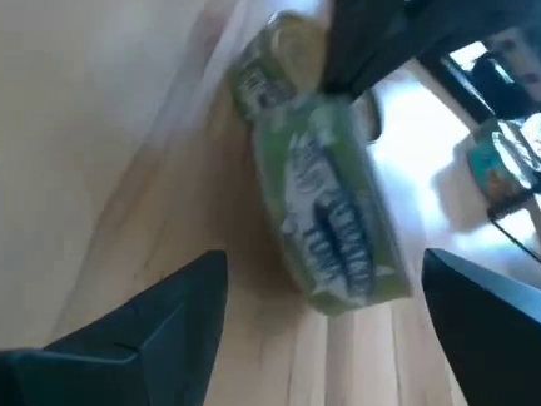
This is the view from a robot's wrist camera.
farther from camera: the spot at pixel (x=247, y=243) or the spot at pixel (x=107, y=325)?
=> The spot at pixel (x=247, y=243)
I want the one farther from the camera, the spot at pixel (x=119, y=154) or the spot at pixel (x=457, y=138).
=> The spot at pixel (x=457, y=138)
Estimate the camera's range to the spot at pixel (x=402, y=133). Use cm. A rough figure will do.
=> 33 cm
